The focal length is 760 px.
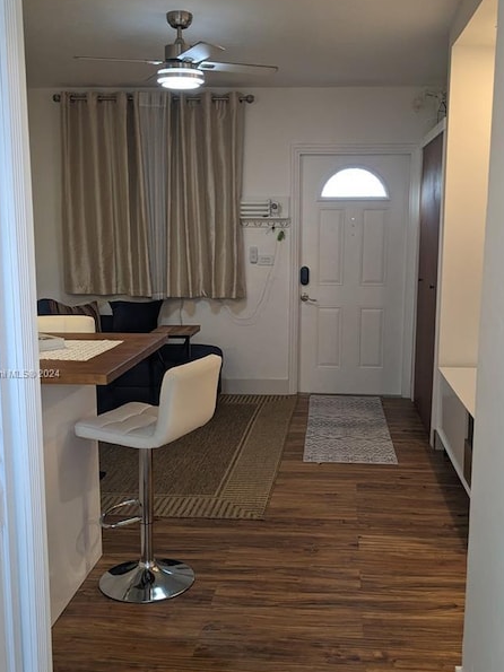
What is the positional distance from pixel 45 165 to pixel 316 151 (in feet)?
7.41

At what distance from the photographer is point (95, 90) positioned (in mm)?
6238

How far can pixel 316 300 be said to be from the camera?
6.52m

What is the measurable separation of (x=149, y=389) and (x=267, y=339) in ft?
4.15

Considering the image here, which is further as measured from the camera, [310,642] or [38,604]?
[310,642]

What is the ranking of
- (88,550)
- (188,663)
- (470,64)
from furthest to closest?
(470,64), (88,550), (188,663)

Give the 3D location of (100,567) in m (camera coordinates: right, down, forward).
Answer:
(-0.65, 1.00, 3.24)

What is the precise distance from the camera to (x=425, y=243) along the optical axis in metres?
5.55

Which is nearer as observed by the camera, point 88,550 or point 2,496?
point 2,496

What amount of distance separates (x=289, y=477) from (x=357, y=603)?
1547 millimetres

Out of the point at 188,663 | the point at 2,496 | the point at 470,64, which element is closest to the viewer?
the point at 2,496

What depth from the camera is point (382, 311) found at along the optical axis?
646 centimetres

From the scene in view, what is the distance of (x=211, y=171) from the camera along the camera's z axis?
20.5 feet

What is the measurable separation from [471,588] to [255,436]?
3193 mm

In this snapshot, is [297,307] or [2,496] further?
[297,307]

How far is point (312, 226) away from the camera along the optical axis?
253 inches

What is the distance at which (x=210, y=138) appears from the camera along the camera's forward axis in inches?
244

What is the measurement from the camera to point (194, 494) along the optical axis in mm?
4105

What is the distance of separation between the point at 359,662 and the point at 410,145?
4.68 meters

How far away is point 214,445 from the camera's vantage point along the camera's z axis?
16.4 feet

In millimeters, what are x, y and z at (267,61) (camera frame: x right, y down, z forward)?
(109, -1908, 5385)

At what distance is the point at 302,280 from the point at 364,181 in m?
0.97

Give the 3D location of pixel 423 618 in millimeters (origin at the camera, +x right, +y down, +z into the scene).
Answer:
(638, 1053, 2760)
